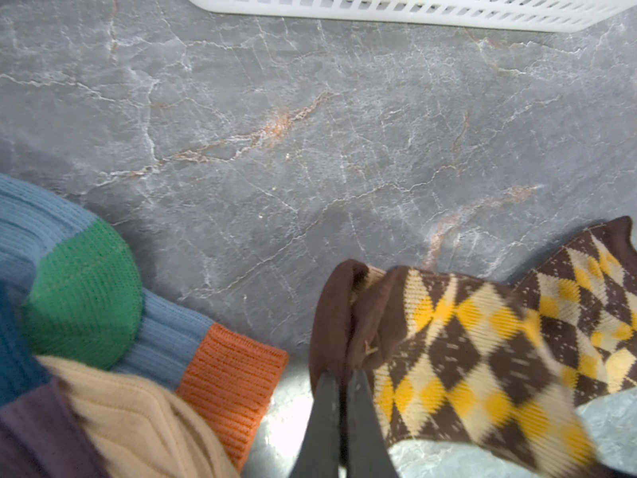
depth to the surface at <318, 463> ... 2.4 inches
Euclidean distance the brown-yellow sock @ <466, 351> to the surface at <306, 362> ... 3.2 inches
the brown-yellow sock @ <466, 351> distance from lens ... 5.2 inches
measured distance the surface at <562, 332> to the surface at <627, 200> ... 5.0 inches
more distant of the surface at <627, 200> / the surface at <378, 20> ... The surface at <627, 200>
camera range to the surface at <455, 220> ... 6.5 inches
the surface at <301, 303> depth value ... 5.6 inches
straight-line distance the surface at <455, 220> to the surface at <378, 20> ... 4.9 inches
